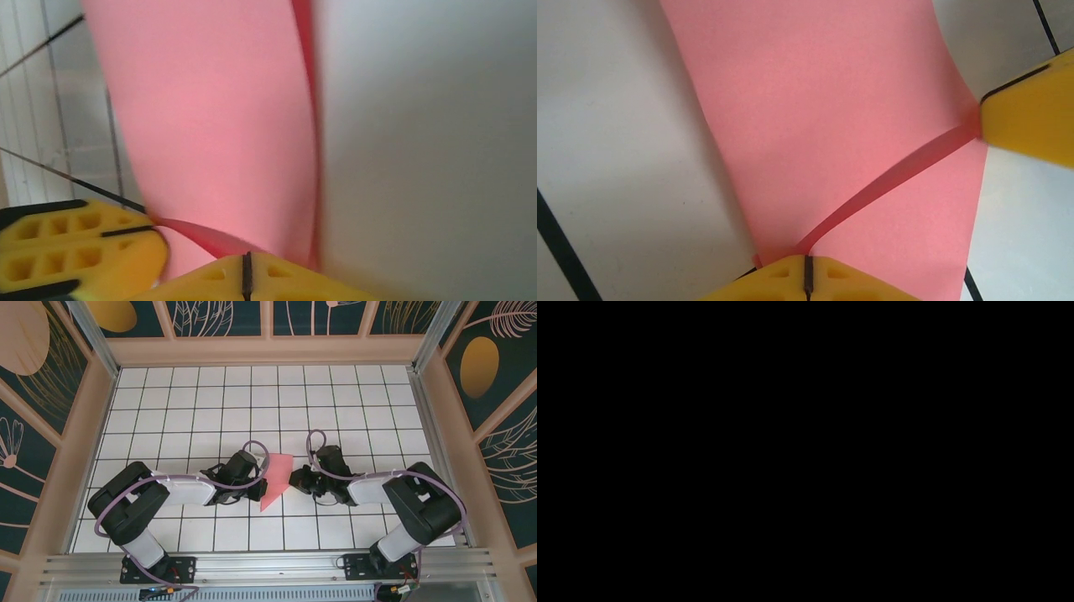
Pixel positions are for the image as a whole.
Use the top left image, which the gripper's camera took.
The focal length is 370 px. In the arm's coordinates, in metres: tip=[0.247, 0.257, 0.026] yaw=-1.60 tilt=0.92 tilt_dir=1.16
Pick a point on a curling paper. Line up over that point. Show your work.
Curling paper: pixel (208, 89)
Where the gripper would land: (285, 257)
Error right in the image ≈ -0.026 m
Error up in the image ≈ 0.046 m
Image right, in the arm's axes = (cos(yaw), sin(yaw)) = (cos(-1.60), sin(-1.60)) = (-0.029, -1.000)
Image up, in the arm's axes = (-sin(yaw), cos(yaw)) = (1.000, -0.029)
Move = error right × image right + error up × image up = -0.026 × (-0.029, -1.000) + 0.046 × (1.000, -0.029) = (0.047, 0.025) m
New position = tip + move = (0.247, 0.257) + (0.047, 0.025) = (0.294, 0.282) m
Distance to move = √(0.047² + 0.025²) = 0.053 m
Lined up before the move (within 0.02 m)? 0.053 ≥ 0.02, so no
